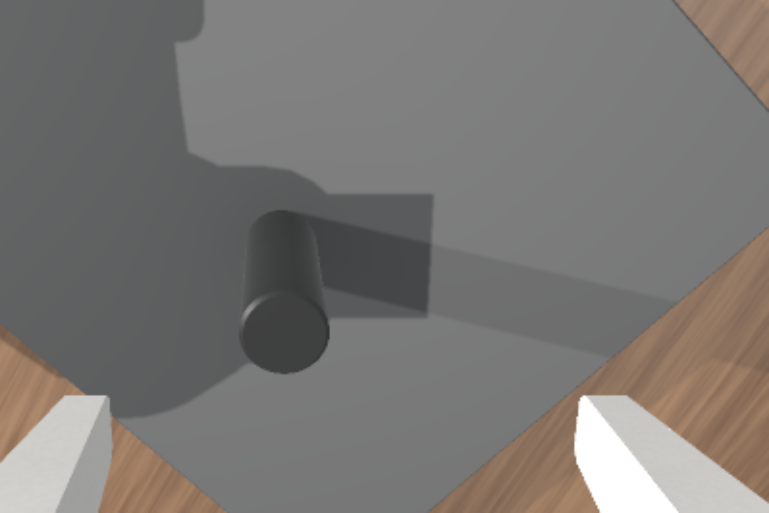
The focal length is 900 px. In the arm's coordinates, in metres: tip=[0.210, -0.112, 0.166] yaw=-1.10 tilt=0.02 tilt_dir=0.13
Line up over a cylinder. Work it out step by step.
Cylinder: at (282, 296)
Where the gripper would land: (309, 199)
Gap right in the image ≈ -0.009 m
Gap up in the image ≈ -0.004 m
Image right, in the arm's axes = (cos(yaw), sin(yaw)) = (cos(-1.10), sin(-1.10)) = (0.454, -0.891)
Image up, in the arm's axes = (-sin(yaw), cos(yaw)) = (0.891, 0.454)
Move = gap right × image right + gap up × image up = -0.009 × (0.454, -0.891) + (-0.004) × (0.891, 0.454) = (-0.008, 0.006) m
Goal = tip + move = (0.210, -0.112) + (-0.008, 0.006) = (0.202, -0.106) m
Length of the move = √((-0.008)² + 0.006²) = 0.010 m
Lined up already (within 0.02 m)? 0.010 < 0.02, so yes
